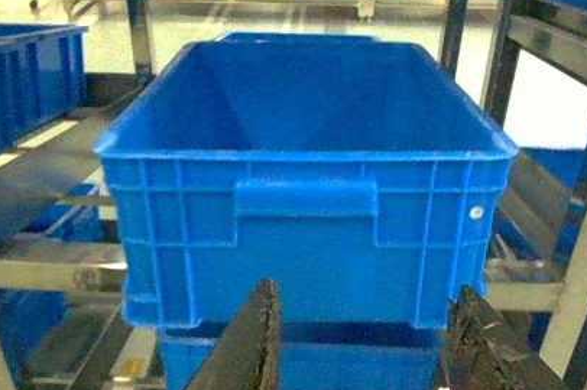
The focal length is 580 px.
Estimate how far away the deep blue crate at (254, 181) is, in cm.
43.4
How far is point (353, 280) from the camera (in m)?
0.466
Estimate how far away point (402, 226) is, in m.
0.446
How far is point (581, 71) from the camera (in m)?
0.832
